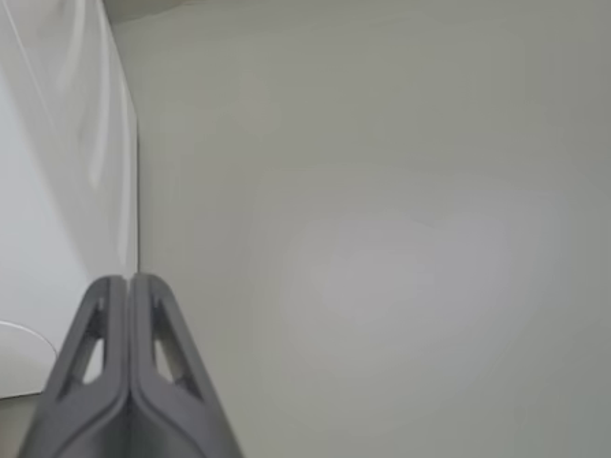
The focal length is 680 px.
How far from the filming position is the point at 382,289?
676mm

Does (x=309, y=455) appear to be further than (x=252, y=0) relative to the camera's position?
No

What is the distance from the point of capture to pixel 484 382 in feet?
1.946

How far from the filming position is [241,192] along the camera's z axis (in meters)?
0.801

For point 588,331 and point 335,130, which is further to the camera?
point 335,130

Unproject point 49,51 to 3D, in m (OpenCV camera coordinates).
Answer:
(-0.190, -0.137, 0.484)

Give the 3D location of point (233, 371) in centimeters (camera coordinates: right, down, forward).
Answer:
(-6.5, 12.9, 61.2)

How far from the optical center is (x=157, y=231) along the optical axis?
75.8cm

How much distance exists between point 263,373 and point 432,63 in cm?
52.7

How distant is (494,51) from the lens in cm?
96.0

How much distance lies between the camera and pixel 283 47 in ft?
3.413

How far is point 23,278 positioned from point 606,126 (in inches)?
25.16

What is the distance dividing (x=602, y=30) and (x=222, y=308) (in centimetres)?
61.7

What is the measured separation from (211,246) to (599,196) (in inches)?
14.79

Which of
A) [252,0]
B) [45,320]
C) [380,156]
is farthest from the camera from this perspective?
[252,0]

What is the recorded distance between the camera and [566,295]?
653 mm

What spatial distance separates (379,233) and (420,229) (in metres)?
0.039

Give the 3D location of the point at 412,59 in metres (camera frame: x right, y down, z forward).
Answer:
(0.133, -0.225, 0.972)

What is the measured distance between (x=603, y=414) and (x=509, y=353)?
78 millimetres

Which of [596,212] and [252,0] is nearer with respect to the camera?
[596,212]

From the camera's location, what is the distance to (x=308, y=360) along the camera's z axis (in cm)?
61.9

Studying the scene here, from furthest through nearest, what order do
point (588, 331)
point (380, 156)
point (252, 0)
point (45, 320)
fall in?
1. point (252, 0)
2. point (380, 156)
3. point (588, 331)
4. point (45, 320)

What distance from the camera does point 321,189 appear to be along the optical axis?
792 mm
